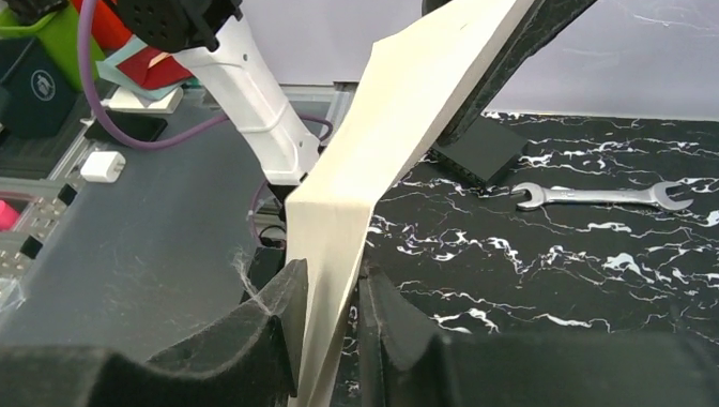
Pixel (211, 272) to pixel (232, 277), how far?
A. 3.7 cm
B. 7.8 cm
A.
What's the distance from my viewpoint to pixel (232, 277)?
A. 65.9 cm
B. 174.6 cm
C. 107.3 cm
D. 40.5 cm
A.
Tell me the distance from the camera to pixel (483, 216).
A. 65.1 cm
B. 33.6 cm
C. 126.0 cm
D. 244.2 cm
A.
